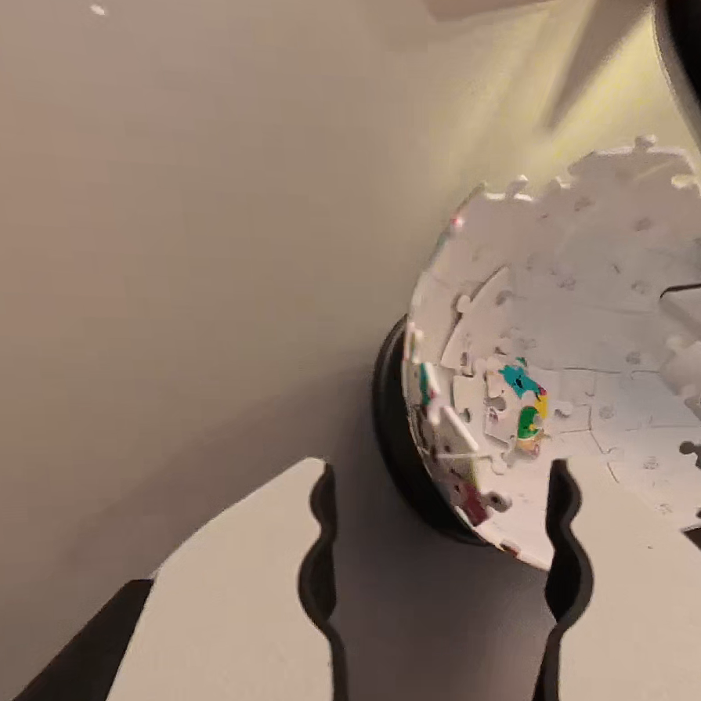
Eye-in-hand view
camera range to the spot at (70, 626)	14.7 cm
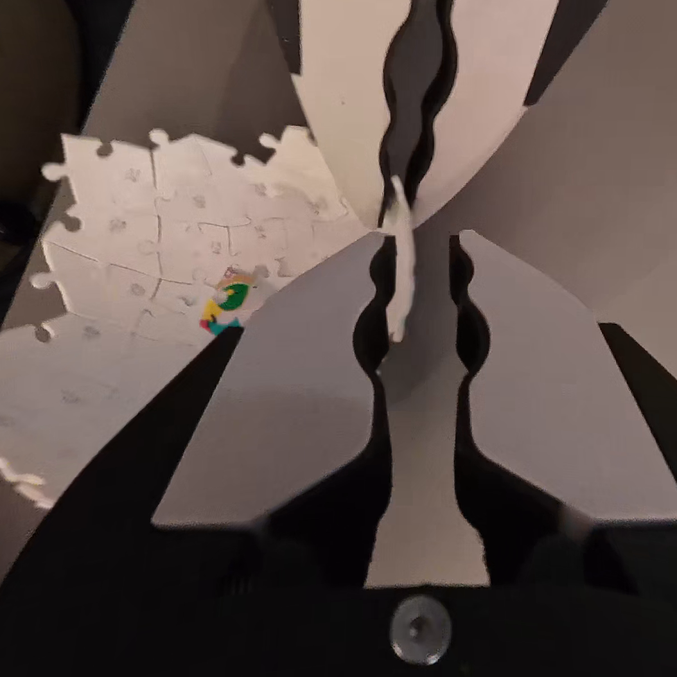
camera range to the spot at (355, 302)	10.2 cm
